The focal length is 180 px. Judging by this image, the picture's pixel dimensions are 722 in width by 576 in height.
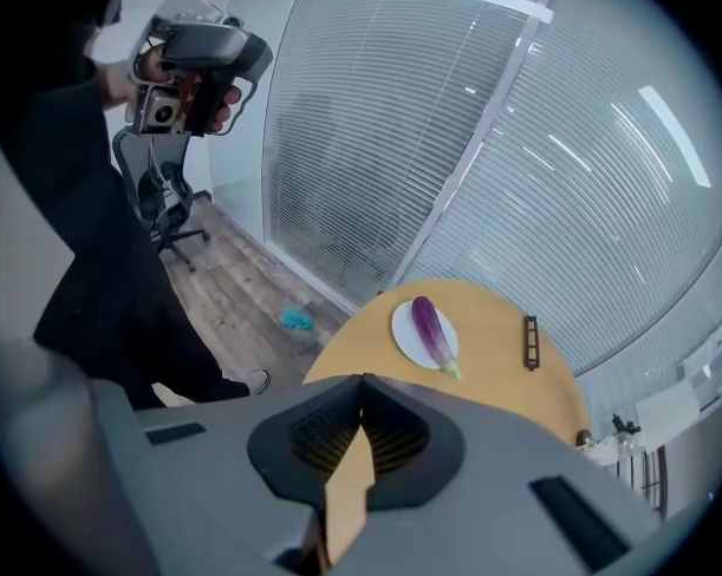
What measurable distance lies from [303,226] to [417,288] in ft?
2.922

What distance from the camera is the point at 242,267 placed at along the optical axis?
120.5 centimetres

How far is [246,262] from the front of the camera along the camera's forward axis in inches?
48.99

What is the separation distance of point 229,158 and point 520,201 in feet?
6.102

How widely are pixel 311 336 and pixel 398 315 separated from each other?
0.821 meters

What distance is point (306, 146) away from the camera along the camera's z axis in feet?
2.425

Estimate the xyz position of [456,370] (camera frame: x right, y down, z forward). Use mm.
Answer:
(166, 144, 272)

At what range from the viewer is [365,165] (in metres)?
0.659

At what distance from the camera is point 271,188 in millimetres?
1027

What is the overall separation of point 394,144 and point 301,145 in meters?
0.504

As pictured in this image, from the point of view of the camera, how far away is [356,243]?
90.7cm

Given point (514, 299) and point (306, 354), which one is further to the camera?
point (306, 354)

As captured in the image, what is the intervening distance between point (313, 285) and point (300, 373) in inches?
24.31

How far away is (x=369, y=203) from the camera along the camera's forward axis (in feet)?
2.453

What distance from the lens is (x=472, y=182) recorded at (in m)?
0.492

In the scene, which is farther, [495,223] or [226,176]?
[226,176]

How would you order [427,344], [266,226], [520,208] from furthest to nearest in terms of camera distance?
[266,226] → [520,208] → [427,344]

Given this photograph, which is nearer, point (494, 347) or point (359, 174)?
point (494, 347)

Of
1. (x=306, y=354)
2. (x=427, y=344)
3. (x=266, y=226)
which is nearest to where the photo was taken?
(x=427, y=344)

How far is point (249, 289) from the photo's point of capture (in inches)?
43.70

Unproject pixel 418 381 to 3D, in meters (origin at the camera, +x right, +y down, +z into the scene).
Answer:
(0.100, 0.163, 0.279)

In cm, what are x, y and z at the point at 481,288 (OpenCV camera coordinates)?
(42.1, 0.2, 55.1)

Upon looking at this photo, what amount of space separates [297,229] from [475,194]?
1.013 meters
